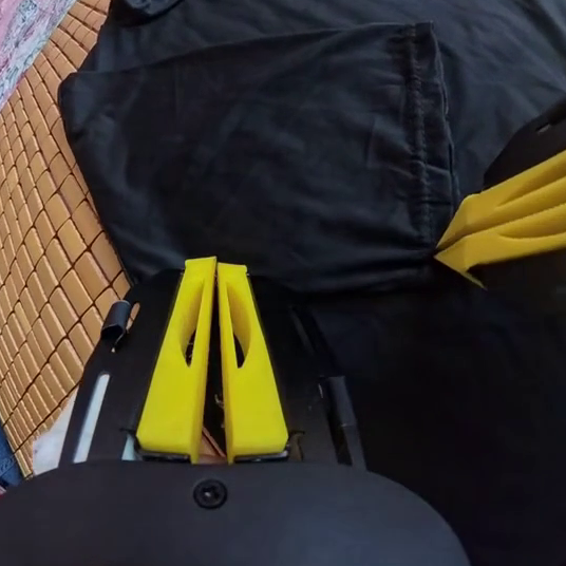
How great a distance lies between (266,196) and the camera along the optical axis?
0.170 metres

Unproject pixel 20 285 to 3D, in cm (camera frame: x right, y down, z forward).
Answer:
(-26.8, 0.8, 22.9)

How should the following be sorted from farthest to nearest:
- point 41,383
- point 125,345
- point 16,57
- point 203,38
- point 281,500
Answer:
point 16,57 → point 41,383 → point 203,38 → point 125,345 → point 281,500

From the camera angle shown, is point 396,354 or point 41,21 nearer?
point 396,354

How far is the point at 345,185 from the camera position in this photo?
159 millimetres

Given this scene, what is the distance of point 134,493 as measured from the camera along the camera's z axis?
0.043 metres

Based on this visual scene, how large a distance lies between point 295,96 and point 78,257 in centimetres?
20.8

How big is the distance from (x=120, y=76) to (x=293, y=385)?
27.2 cm

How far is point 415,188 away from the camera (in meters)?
0.149

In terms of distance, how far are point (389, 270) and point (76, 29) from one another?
442 mm

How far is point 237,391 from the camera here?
7.3 centimetres

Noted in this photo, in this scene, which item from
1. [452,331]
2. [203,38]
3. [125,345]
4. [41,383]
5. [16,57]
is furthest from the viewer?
[16,57]

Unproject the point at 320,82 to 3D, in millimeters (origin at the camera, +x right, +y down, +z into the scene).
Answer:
(28, -122, 160)

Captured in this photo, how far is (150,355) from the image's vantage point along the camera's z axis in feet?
0.248

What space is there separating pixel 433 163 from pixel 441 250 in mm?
48

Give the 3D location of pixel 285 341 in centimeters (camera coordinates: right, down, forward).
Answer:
(0.1, 1.7, 8.9)

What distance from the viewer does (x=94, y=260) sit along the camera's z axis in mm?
203

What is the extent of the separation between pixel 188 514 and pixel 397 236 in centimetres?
14.8

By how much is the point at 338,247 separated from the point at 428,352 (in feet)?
0.240

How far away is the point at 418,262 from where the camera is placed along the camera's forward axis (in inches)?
5.87

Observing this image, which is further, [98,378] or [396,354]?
[396,354]

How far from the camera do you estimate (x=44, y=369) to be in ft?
0.722

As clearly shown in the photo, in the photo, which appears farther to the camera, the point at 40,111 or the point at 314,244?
the point at 40,111
